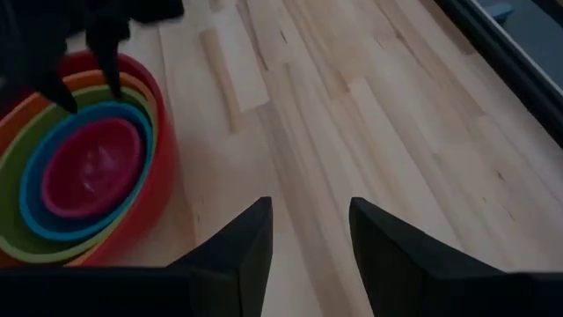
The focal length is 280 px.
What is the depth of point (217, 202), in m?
0.334
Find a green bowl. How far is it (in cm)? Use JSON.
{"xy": [24, 246], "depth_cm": 27.1}
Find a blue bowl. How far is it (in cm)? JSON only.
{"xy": [57, 229], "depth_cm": 28.2}
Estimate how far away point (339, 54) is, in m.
0.378
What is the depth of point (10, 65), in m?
0.193
